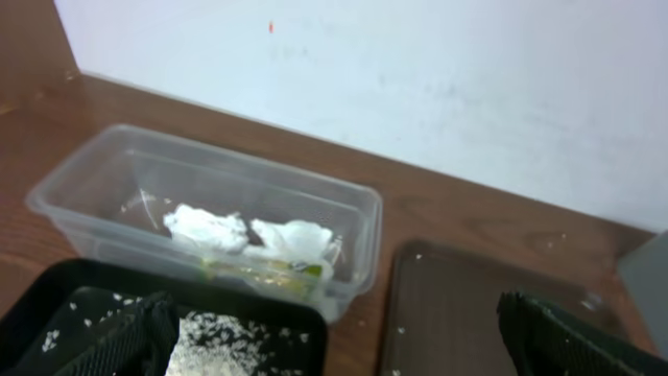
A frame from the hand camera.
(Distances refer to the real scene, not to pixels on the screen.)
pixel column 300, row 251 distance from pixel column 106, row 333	0.339 meters
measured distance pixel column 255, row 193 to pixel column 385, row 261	0.187 meters
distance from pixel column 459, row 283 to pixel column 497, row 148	0.236 meters
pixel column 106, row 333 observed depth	0.068 meters
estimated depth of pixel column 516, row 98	0.484 meters
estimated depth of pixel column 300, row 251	0.404 meters
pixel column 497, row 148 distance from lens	0.542 meters
